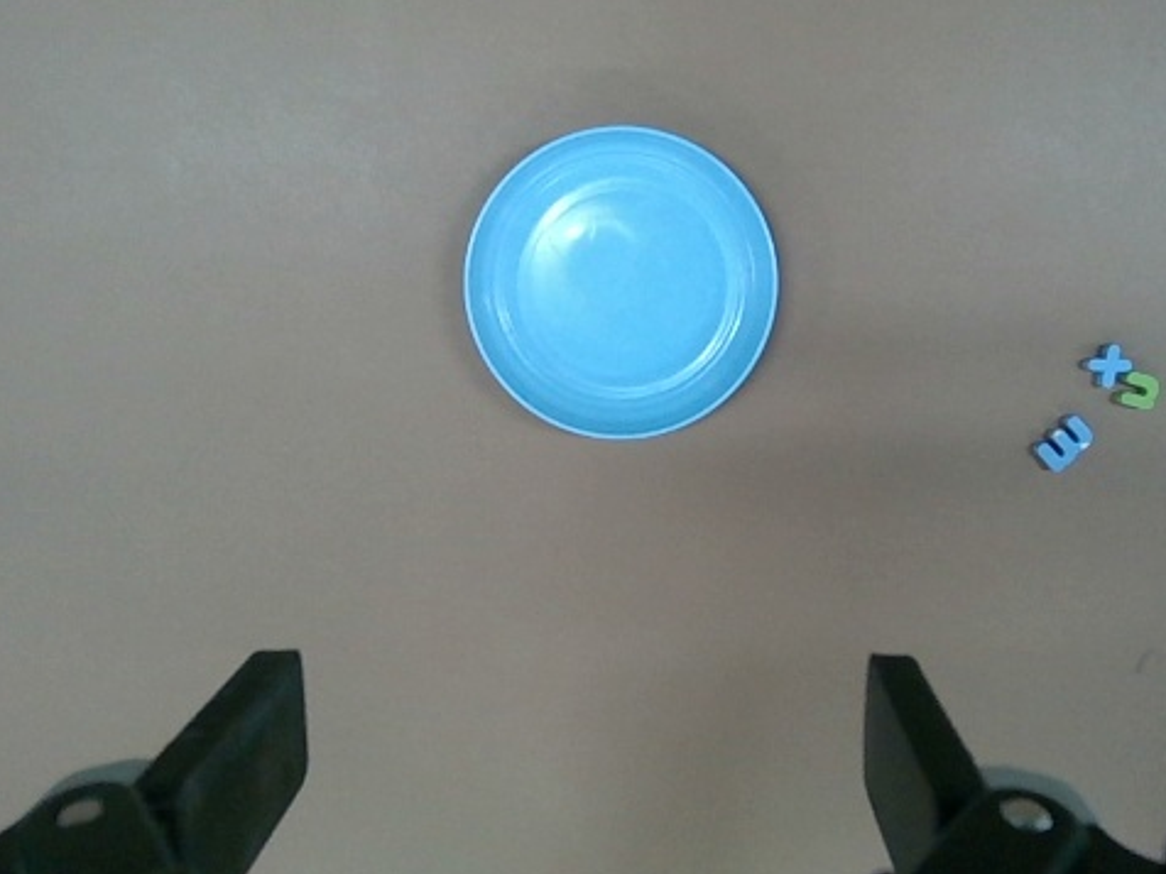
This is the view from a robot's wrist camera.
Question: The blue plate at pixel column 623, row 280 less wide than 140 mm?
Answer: no

